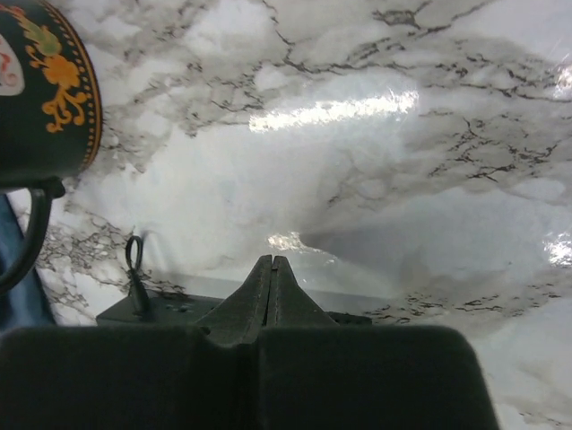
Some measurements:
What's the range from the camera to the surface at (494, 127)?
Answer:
Close to 4.4 inches.
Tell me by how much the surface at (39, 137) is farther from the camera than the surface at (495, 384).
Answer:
Approximately 1.3 inches.
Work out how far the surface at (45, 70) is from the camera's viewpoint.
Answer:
I'd estimate 6.6 inches.
